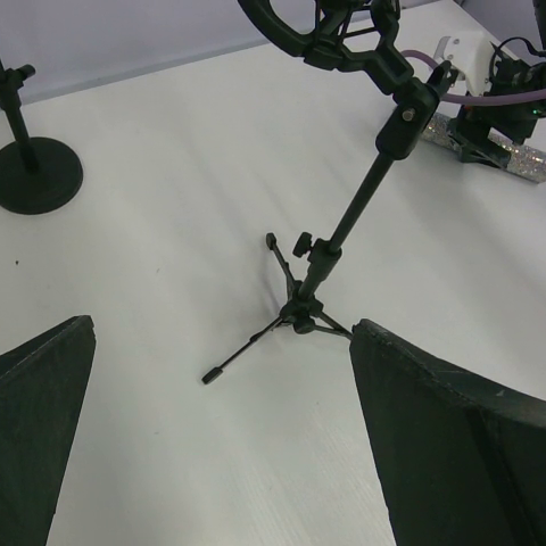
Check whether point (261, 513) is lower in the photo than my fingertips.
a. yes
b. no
a.
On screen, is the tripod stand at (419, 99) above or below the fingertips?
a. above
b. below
a.
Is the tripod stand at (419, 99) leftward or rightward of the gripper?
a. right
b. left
a.
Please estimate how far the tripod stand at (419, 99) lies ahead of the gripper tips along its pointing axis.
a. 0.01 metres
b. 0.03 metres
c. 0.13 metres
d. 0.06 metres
c.
